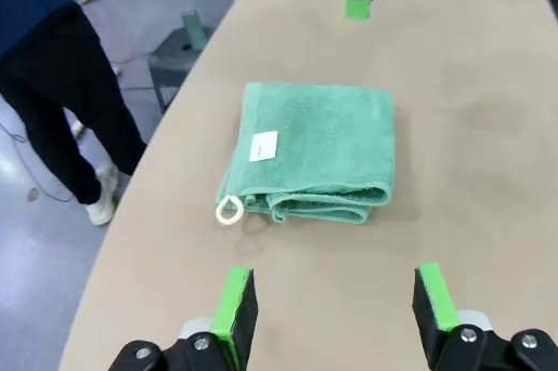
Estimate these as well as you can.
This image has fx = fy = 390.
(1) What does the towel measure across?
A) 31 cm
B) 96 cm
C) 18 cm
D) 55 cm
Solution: C
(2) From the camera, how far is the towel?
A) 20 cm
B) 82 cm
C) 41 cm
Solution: C
